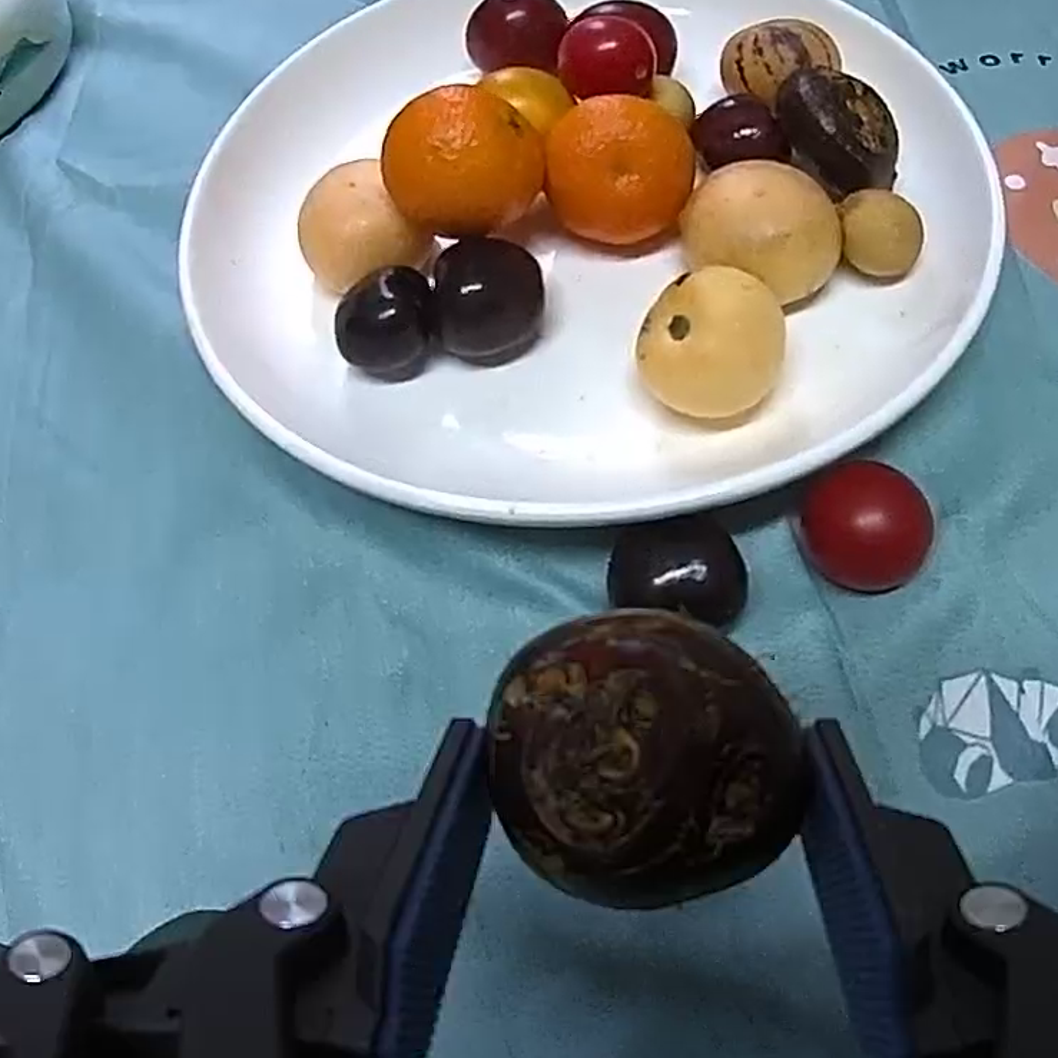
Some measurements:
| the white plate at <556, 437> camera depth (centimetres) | 23.0 |
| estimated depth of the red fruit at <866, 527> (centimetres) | 20.3 |
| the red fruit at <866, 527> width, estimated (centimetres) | 3.3 |
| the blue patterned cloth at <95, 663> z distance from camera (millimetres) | 205 |
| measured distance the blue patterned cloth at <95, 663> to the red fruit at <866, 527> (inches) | 8.1 |
